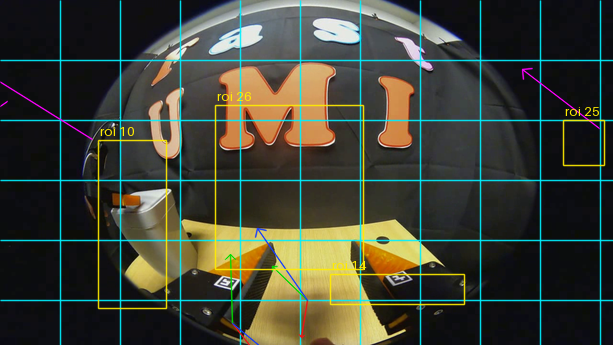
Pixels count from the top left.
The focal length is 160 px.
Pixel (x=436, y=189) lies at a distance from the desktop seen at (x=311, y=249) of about 26.7 inches.
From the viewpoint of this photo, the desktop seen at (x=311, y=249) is 20.5 inches away.
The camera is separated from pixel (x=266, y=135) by 17.8 inches.
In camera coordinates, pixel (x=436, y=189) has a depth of 22.2 inches.
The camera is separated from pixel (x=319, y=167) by 20.2 inches.
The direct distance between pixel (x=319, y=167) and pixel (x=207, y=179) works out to 17.2 inches.
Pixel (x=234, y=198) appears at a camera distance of 21.8 inches.
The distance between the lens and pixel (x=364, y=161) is 20.2 inches.
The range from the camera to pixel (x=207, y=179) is 20.2 inches.
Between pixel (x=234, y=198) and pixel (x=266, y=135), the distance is 12.0 inches.
